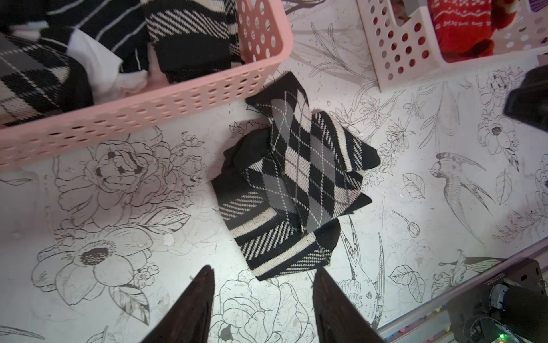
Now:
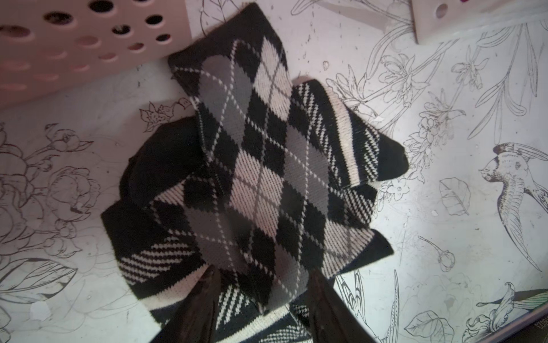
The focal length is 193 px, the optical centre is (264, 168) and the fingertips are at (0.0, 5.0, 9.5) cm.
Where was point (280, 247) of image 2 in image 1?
[311, 197]
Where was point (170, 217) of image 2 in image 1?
[254, 178]
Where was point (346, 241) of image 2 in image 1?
[346, 196]
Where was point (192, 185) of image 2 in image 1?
[265, 162]
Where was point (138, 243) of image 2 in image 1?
[234, 195]
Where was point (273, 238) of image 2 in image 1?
[306, 193]
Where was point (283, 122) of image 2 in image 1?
[308, 133]
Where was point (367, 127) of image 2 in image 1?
[354, 137]
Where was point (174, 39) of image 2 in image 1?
[255, 90]
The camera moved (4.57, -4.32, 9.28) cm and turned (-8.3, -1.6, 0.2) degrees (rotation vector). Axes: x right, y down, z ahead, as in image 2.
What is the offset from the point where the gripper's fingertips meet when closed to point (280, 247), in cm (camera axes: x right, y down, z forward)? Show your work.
In image 1: (311, 197)
Lens distortion: small
Corrected for the turn = (311, 197) rotated by (8.3, 1.6, -0.2) degrees = (316, 169)
Shift in y = 169 − 247 = -78 px
Pixels from centre = 169 − 168 = 1 px
Depth = (focal length × move down − pixels from centre × move ahead) ÷ shift = (193 × (-4.32) − 1 × 9.28) ÷ (-78) = (-833.76 − 9.28) ÷ (-78) = -843.04 ÷ (-78) = 10.8 cm
Right of the camera ≈ 0.9 cm
Down from the camera ≈ 4.2 cm
From the fingertips = (right, down, depth) − fingertips = (0.9, 4.2, 10.8) − (0.0, 5.0, 9.5) = (0.9, -0.8, 1.3) cm
Between the fingers? no
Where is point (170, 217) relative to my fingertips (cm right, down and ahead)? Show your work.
In image 1: (254, 178)
Lens distortion: small
Corrected for the turn = (254, 178) rotated by (8.3, 1.6, -0.2) degrees = (259, 150)
Shift in x = 259 − 170 = 89 px
Pixels from centre = 259 − 264 = -5 px
Depth = (focal length × move right − pixels from centre × move ahead) ÷ shift = (193 × 4.57 − (-5) × 9.28) ÷ 89 = (882.01 − (-46.4)) ÷ 89 = 928.41 ÷ 89 = 10.4 cm
Right of the camera = (x − centre x) × depth ÷ focal length = (170 − 264) × 10.4 ÷ 193 = -5.1 cm
Down from the camera = (y − centre y) × depth ÷ focal length = (217 − 168) × 10.4 ÷ 193 = 2.6 cm
From the fingertips = (right, down, depth) − fingertips = (-5.1, 2.6, 10.4) − (0.0, 5.0, 9.5) = (-5.1, -2.4, 0.9) cm
Between the fingers? no
